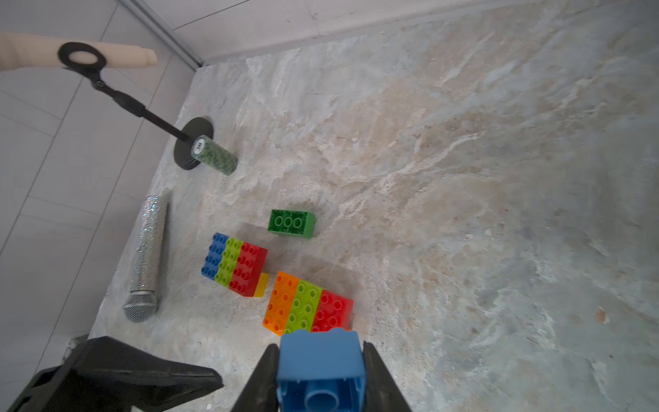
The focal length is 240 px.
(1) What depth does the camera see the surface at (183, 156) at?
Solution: 52.6 cm from the camera.
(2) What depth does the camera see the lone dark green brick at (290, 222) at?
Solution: 34.0 cm from the camera.
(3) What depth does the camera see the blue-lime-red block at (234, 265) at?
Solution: 32.9 cm from the camera.
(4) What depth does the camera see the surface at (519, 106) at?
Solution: 27.5 cm from the camera.
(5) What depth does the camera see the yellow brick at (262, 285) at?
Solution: 33.4 cm from the camera.
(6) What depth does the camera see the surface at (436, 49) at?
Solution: 34.4 cm from the camera.
